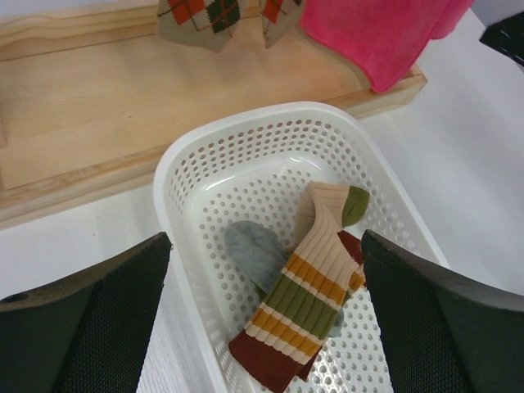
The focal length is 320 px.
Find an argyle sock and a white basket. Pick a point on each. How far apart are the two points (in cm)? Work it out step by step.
Argyle sock: at (206, 24), depth ≈ 31.0 cm
White basket: at (244, 167), depth ≈ 39.9 cm
Offset across the image ≈ 13.5 cm
Depth offset = 39.9 − 31.0 = 8.9 cm
Distance = √(offset across the image² + depth offset²) = √(13.5² + 8.9²) = 16.2 cm
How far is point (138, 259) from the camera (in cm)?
11.1
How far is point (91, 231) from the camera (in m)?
0.348
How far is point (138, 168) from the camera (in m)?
0.341
